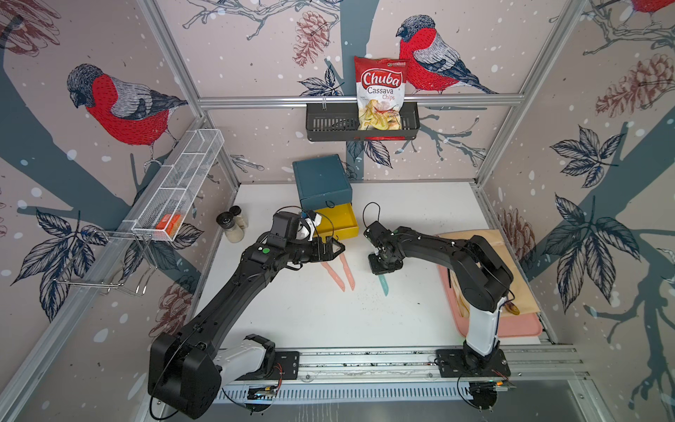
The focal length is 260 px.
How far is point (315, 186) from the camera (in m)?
0.91
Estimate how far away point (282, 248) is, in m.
0.61
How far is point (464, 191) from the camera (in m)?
1.21
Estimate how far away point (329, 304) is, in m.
0.87
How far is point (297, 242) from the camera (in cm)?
67.4
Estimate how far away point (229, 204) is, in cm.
121.0
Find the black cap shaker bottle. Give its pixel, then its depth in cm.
(233, 234), 98.5 cm
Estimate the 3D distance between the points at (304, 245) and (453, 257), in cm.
36.3
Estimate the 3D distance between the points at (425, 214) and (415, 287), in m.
0.34
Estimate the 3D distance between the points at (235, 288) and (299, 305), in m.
0.43
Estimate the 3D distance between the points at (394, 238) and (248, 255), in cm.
37.3
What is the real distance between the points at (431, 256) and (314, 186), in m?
0.47
